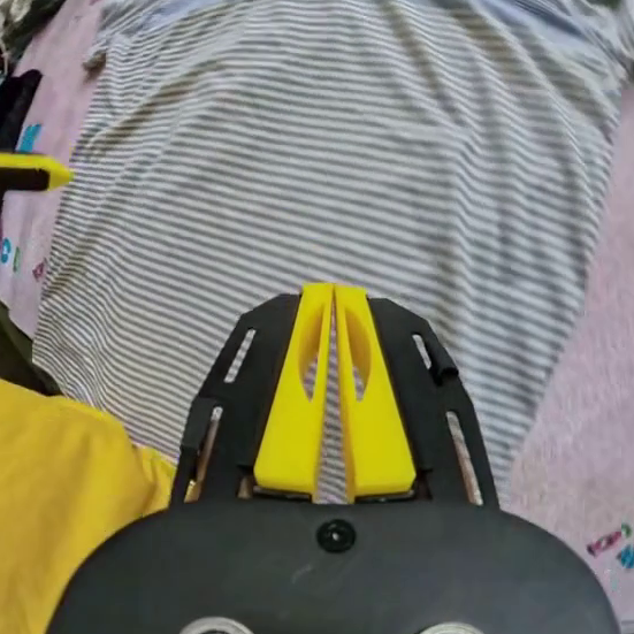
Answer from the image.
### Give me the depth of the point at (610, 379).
16.4 centimeters

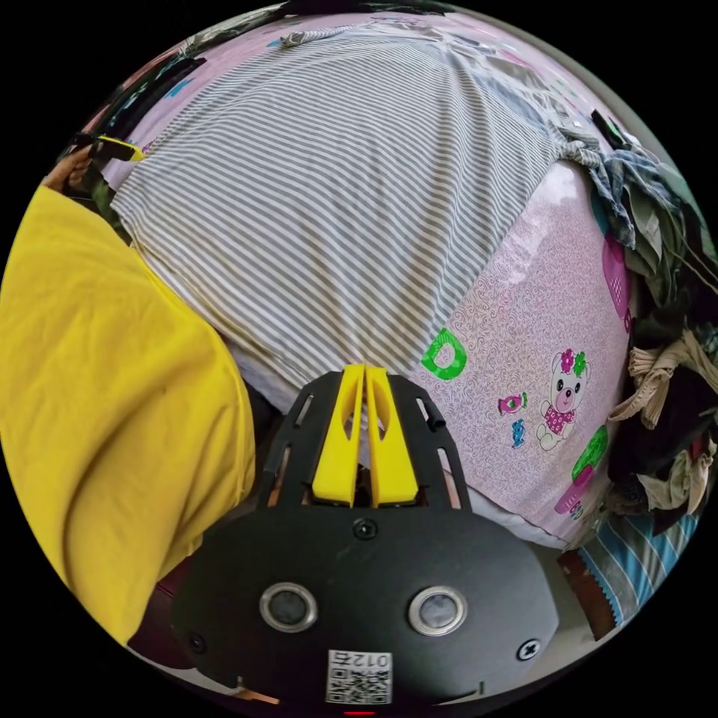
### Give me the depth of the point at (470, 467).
21.7 centimeters

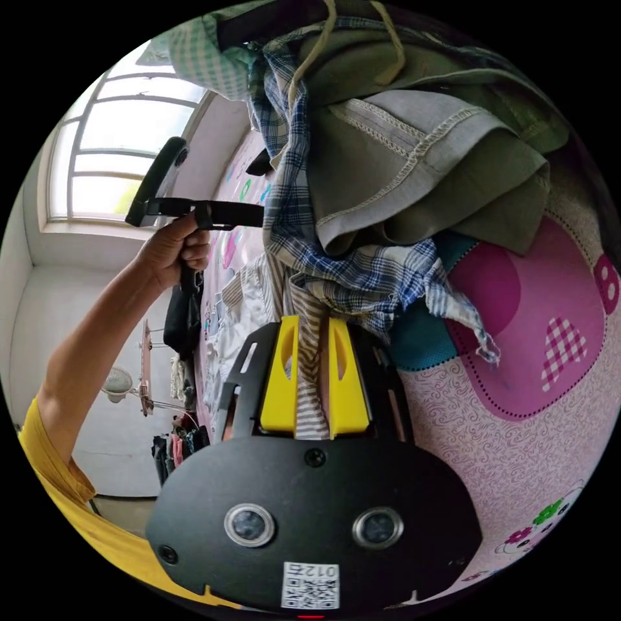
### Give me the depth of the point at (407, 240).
9.9 centimeters

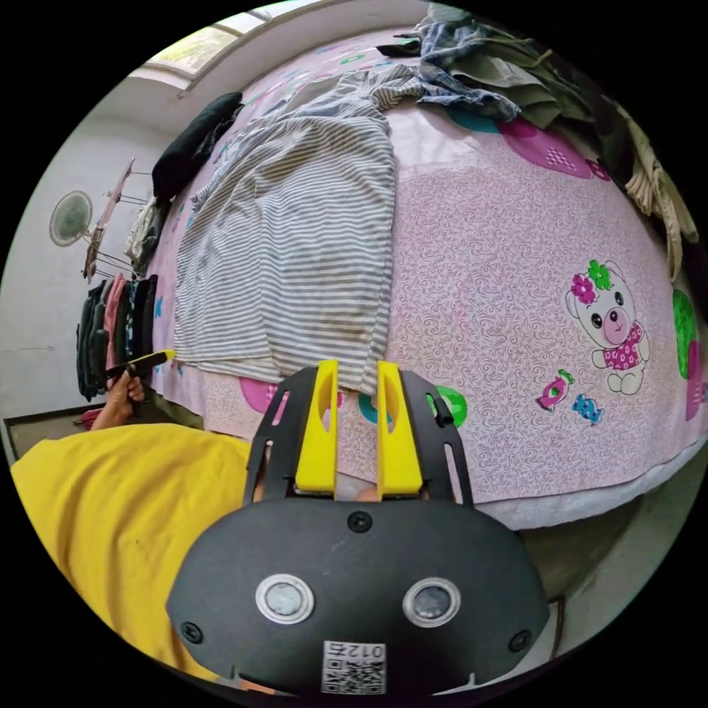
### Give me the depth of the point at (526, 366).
14.3 centimeters

